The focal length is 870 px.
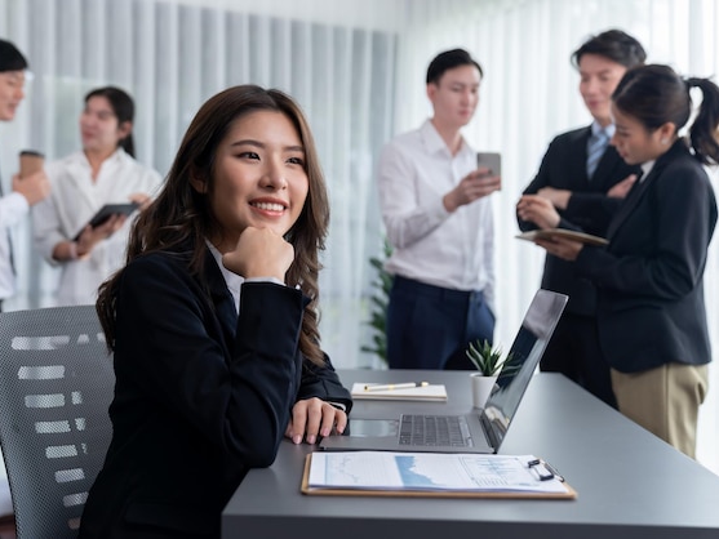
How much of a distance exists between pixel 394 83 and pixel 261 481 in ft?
12.8

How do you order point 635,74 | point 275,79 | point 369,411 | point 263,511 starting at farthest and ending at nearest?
point 275,79
point 635,74
point 369,411
point 263,511

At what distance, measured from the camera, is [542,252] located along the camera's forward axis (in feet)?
13.5

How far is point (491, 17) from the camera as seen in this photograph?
14.8 ft

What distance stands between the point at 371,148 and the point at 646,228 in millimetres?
2413

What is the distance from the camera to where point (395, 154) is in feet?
11.8

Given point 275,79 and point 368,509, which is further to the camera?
point 275,79

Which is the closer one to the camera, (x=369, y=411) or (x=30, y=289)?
(x=369, y=411)

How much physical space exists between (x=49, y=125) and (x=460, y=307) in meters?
2.19

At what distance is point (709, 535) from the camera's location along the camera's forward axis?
107cm

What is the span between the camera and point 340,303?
477cm

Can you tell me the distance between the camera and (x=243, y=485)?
124cm

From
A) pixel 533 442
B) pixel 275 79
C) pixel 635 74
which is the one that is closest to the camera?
pixel 533 442

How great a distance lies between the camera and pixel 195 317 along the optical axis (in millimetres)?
1397

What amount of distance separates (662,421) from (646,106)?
3.07 feet

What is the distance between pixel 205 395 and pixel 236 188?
0.43 meters

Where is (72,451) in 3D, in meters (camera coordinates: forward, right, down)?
(1.68, -0.56, 0.35)

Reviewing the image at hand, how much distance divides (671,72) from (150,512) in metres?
2.10

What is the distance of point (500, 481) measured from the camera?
1.23m

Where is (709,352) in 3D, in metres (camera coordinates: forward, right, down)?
(2.54, 1.02, 0.24)

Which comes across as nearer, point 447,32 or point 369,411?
point 369,411

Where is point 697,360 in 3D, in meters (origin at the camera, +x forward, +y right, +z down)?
(2.50, 0.97, 0.26)

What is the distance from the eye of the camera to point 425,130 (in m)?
3.68
